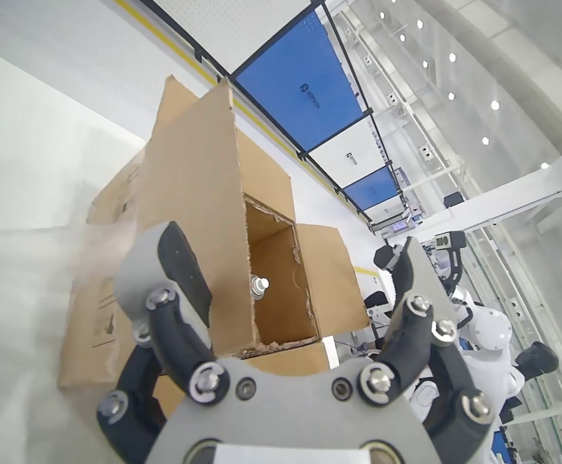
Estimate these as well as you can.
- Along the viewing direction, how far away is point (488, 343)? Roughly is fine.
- ~38 cm
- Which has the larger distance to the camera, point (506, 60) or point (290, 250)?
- point (506, 60)
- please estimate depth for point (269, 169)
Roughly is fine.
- ~46 cm
